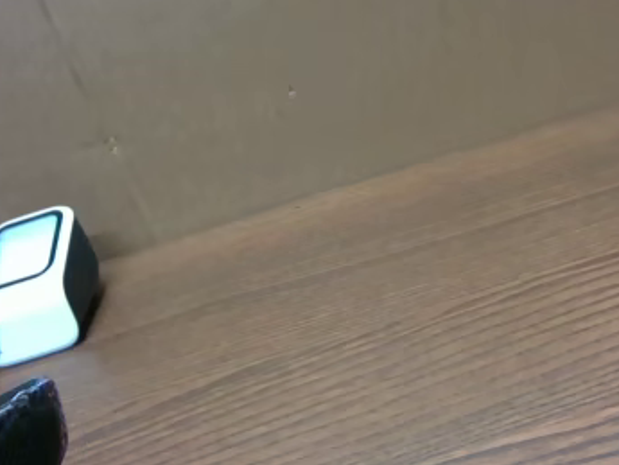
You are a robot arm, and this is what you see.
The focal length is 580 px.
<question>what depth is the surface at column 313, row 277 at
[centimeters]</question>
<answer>The surface at column 313, row 277 has a depth from the camera of 49.8 centimeters.</answer>
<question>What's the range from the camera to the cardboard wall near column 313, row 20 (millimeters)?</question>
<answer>Measured from the camera, the cardboard wall near column 313, row 20 is 561 millimeters away.</answer>
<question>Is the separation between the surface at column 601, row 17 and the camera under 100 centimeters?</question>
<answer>Yes</answer>
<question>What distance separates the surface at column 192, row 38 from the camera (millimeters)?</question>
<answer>Looking through the camera, the surface at column 192, row 38 is about 566 millimeters away.</answer>
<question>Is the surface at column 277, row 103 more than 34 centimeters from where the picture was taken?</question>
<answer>Yes</answer>
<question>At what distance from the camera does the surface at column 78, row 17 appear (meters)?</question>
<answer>Relative to the camera, the surface at column 78, row 17 sits at a depth of 0.554 meters.</answer>
